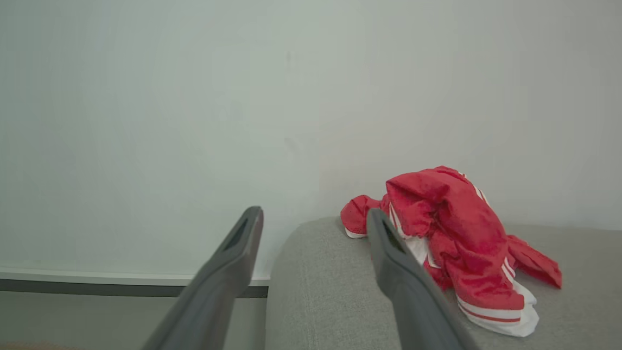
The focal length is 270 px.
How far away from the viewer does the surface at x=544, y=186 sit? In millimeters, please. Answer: 680
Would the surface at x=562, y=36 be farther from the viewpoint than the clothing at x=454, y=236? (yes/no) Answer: Yes.
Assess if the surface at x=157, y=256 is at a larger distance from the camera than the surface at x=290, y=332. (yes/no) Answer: Yes.
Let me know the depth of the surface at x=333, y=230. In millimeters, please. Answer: 434
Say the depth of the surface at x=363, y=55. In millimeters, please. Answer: 515
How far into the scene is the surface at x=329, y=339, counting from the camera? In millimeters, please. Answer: 260
